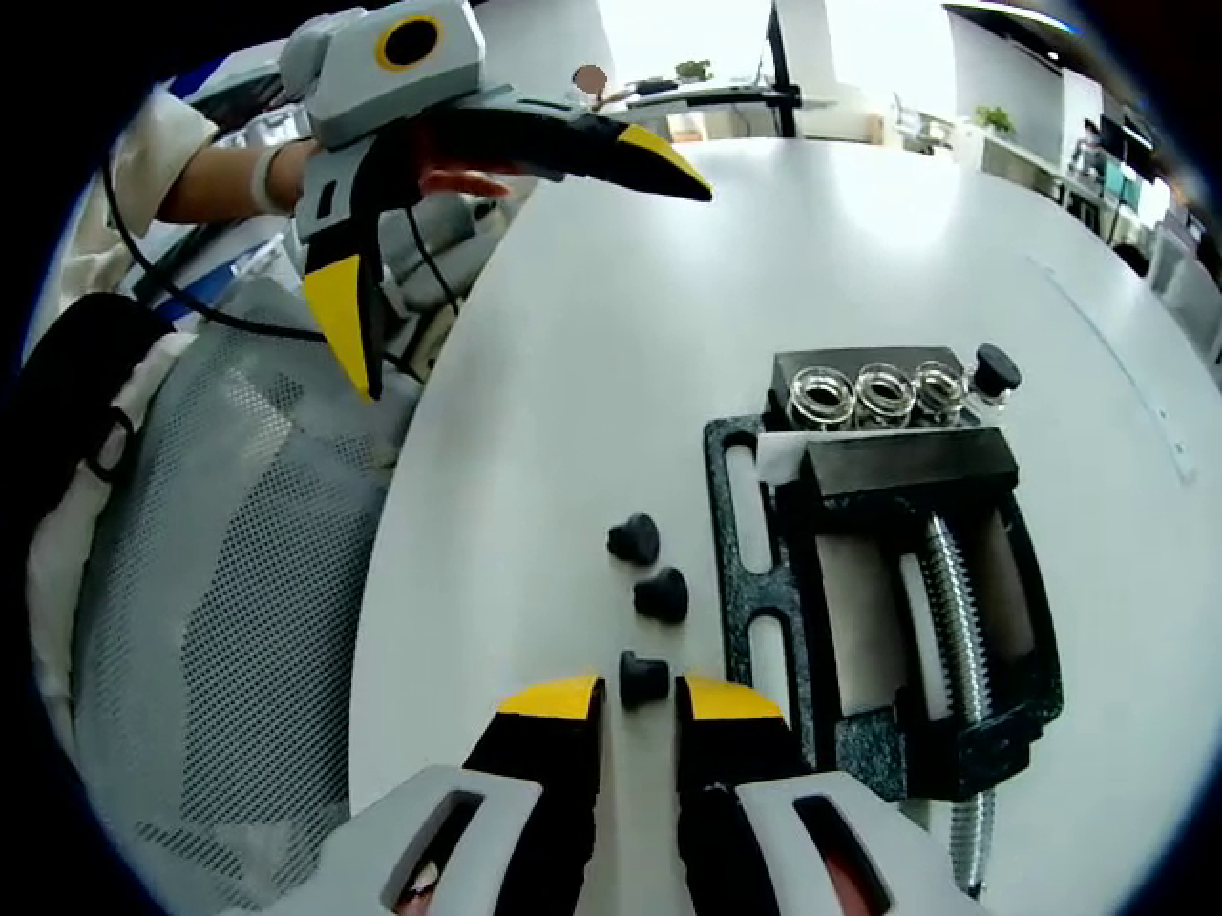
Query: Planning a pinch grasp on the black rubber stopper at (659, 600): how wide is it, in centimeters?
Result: 1.8
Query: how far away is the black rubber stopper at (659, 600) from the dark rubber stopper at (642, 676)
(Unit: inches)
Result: 1.0
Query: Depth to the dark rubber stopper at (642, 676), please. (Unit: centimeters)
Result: 11.5
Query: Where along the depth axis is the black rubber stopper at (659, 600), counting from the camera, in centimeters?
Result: 12.8
